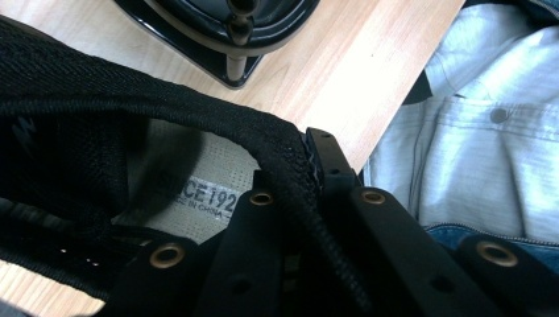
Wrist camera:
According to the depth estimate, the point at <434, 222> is 35 cm from the camera.
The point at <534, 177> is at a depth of 28 cm.
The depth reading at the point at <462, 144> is 33 cm.
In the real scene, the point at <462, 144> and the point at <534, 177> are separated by 7 cm, point to point.
